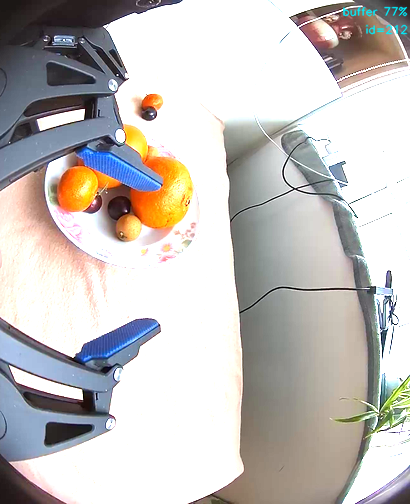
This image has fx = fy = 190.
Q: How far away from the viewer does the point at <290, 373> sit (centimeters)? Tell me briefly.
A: Approximately 28.8 centimeters.
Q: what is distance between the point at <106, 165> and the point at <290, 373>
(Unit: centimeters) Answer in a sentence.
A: The distance is about 39.1 centimeters.
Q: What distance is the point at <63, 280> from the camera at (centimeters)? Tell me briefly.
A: About 12.4 centimeters.
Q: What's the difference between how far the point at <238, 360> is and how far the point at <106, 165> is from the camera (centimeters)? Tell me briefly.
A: 15.8 centimeters, approximately.
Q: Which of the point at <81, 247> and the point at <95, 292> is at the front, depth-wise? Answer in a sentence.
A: That would be the point at <81, 247>.
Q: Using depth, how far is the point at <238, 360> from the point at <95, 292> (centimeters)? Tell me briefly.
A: Approximately 19.7 centimeters.
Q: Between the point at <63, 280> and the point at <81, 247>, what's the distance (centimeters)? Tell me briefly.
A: roughly 3.9 centimeters
